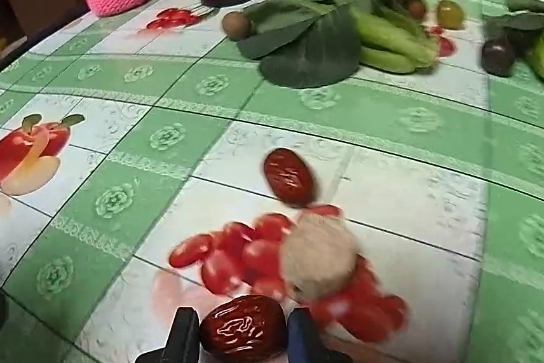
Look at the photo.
- Please state whether the dark red date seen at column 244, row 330 is down or up from the beige chunk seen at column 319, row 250 in the image frame. Answer in JSON.
- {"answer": "down"}
- Is the gripper opening of 3.8 centimeters wide enough to fit around the beige chunk? Answer in JSON.
- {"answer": true}
